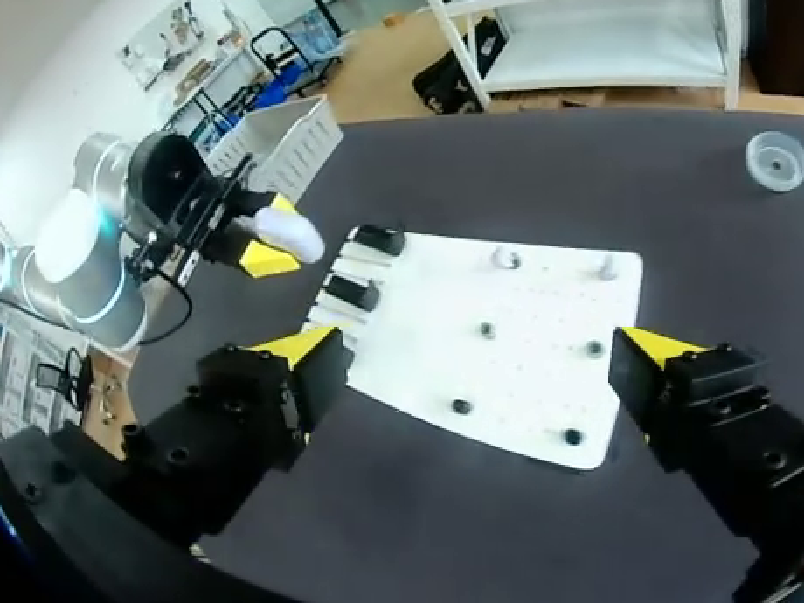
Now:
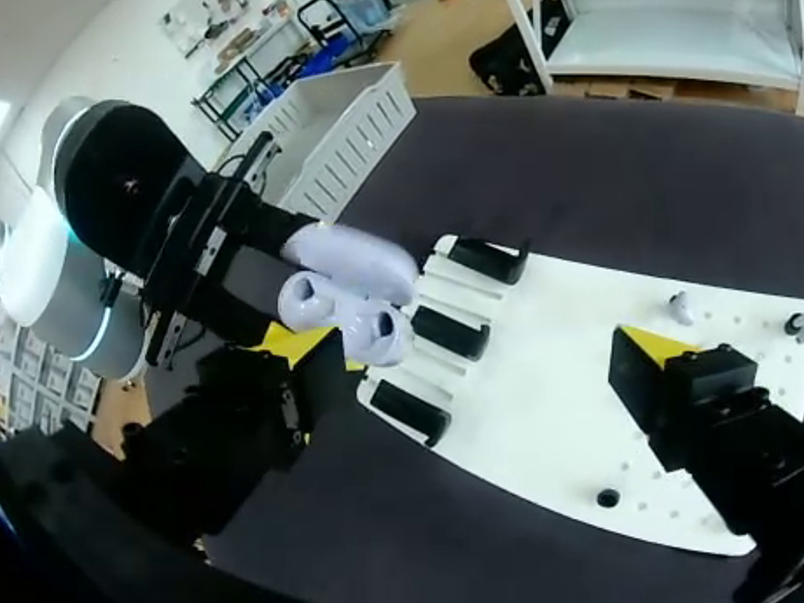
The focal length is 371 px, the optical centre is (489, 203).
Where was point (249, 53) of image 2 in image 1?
[205, 84]
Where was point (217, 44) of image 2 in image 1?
[175, 76]
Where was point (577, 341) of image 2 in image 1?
[439, 291]
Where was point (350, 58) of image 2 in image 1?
[302, 86]
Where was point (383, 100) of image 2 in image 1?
[314, 127]
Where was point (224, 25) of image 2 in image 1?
[181, 56]
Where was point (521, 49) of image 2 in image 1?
[458, 71]
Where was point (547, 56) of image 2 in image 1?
[483, 75]
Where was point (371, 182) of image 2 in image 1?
[309, 193]
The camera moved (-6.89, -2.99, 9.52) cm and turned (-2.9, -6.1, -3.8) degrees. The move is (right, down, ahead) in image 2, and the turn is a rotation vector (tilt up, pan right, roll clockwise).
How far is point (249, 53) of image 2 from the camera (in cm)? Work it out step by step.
In image 1: (205, 84)
Lens distortion: too large to triangulate
Depth ≈ 313.1 cm
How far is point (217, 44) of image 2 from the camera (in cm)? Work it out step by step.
In image 1: (175, 76)
Lens distortion: too large to triangulate
Depth ≈ 289.5 cm
